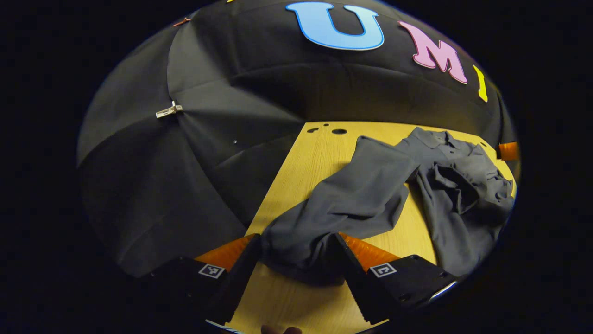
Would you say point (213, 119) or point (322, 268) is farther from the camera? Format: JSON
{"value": "point (213, 119)"}
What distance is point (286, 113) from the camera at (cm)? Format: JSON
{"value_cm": 56.7}
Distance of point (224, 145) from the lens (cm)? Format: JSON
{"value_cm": 52.3}
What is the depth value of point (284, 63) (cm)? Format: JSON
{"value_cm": 38.7}
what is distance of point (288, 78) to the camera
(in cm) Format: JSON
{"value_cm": 43.7}
